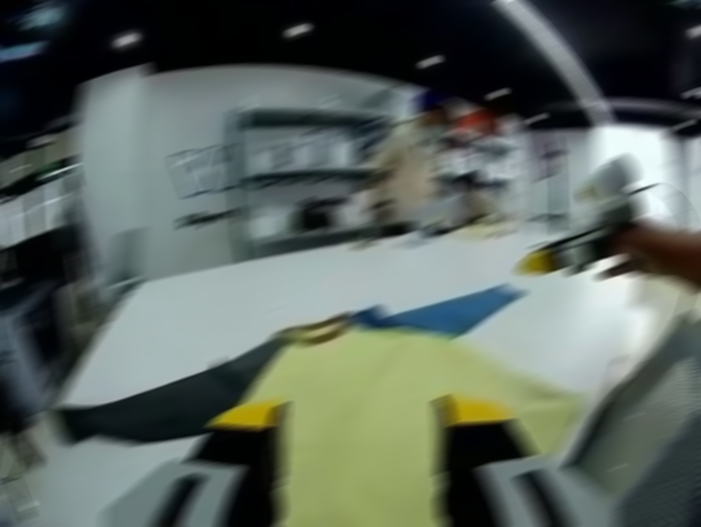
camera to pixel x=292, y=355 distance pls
Somewhere near 402 millimetres.
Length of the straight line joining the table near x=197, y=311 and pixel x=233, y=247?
Estimated: 2124 millimetres.
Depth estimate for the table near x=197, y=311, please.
Its depth is about 606 millimetres.
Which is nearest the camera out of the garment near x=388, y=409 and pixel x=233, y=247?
The garment near x=388, y=409 is nearer the lens.
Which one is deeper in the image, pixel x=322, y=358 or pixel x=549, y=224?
Pixel x=549, y=224 is the farther one.
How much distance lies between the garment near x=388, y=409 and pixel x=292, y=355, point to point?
Close to 183 millimetres.
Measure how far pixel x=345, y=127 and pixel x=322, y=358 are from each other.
About 3023 millimetres, straight-line.
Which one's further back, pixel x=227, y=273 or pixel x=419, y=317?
It would be pixel x=227, y=273.
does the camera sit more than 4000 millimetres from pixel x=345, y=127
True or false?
false
